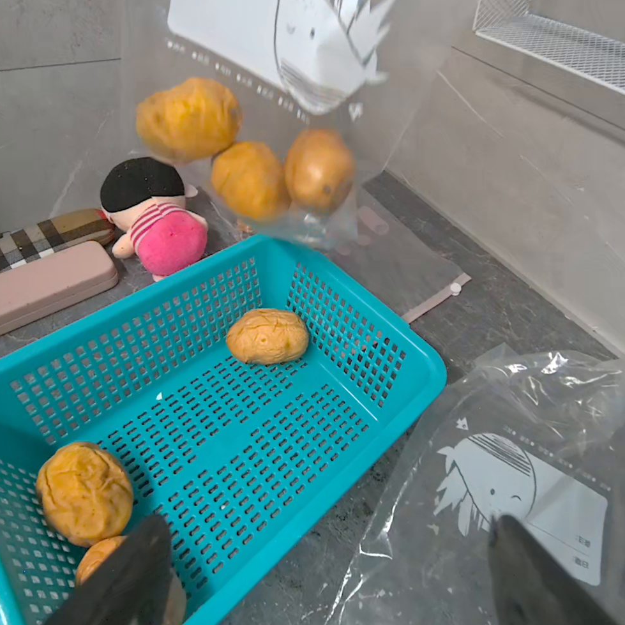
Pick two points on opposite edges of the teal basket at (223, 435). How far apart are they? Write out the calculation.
True size ≈ 26.0 cm
Opposite edges: (118, 302), (255, 584)
Size in pixels = √((255 - 118)² + (584 - 302)²) = 314 px
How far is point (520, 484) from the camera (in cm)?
38.1
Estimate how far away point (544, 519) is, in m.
0.381
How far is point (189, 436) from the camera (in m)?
0.433
